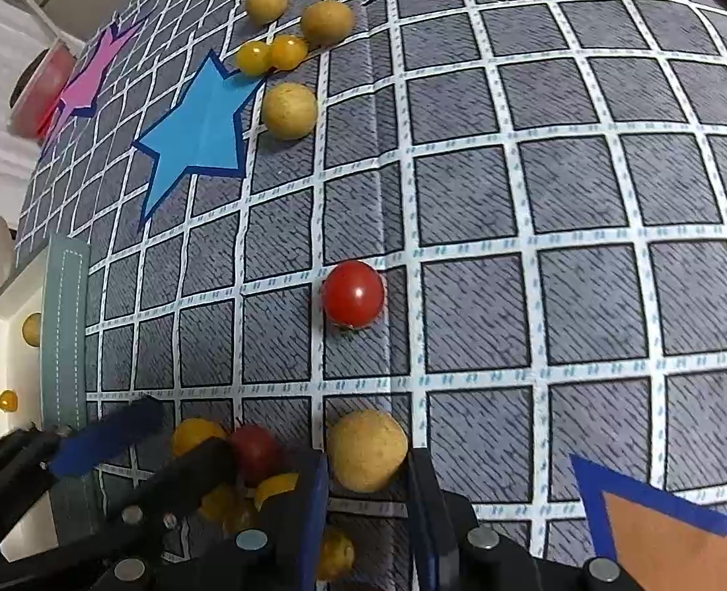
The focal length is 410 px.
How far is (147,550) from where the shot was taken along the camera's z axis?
0.090m

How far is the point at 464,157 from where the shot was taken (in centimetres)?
14.3

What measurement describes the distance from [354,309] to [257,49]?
163mm

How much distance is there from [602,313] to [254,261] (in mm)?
136

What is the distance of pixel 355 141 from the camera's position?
16.4 cm

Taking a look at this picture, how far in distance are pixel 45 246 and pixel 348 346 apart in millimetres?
246

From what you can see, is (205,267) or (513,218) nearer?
(513,218)

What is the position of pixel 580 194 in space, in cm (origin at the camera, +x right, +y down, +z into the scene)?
(7.3, -3.7, 12.3)

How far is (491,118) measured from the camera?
142 mm

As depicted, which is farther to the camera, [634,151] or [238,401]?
[238,401]

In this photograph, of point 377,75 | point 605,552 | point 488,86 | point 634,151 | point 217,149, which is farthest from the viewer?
point 217,149

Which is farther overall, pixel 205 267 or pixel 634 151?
pixel 205 267

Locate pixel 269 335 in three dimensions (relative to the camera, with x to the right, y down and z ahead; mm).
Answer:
(-38, 16, 160)

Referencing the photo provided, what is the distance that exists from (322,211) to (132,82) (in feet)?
0.912

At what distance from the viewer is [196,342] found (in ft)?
0.580

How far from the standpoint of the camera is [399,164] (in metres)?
0.152

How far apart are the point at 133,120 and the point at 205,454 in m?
0.270

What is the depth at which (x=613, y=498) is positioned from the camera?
0.097 meters

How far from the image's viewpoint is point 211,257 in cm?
18.1

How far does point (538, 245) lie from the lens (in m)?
0.125

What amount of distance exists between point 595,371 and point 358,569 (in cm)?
10.7

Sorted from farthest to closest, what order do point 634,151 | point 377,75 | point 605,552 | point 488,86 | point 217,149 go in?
1. point 217,149
2. point 377,75
3. point 488,86
4. point 634,151
5. point 605,552

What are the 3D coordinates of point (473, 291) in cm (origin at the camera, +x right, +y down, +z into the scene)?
(3.6, -0.2, 13.1)
